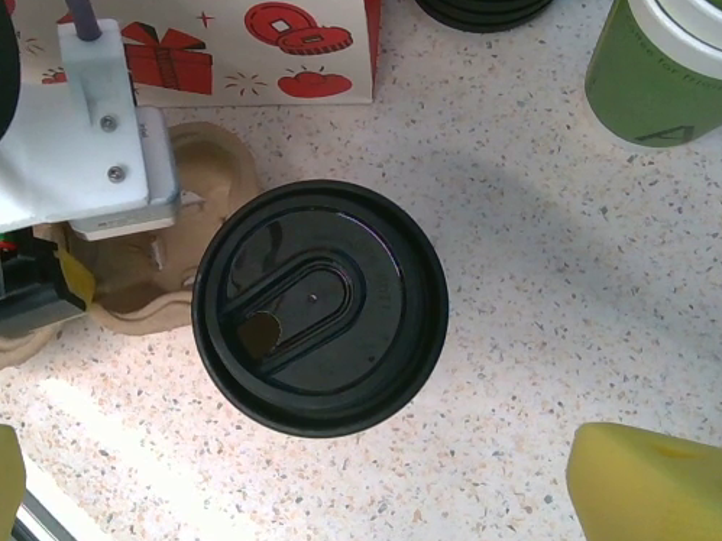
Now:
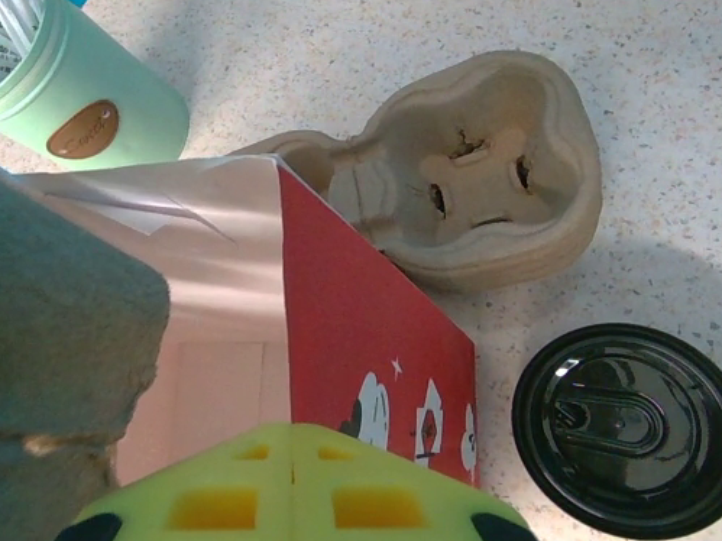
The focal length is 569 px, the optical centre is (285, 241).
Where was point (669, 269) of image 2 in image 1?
out of view
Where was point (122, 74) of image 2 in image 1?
out of view
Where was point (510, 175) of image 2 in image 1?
out of view
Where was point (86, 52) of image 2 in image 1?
out of view
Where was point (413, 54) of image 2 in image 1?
out of view
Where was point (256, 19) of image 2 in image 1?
out of view
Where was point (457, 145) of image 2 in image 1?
out of view
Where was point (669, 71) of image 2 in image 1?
out of view
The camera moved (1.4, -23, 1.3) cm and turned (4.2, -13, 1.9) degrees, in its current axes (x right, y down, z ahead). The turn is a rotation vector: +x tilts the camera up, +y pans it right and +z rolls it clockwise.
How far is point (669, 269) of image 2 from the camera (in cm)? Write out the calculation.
In image 1: out of view, so can't triangulate
Estimated depth ≈ 30.3 cm
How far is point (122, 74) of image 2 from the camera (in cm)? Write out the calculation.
In image 1: out of view, so can't triangulate
Estimated depth ≈ 40.5 cm
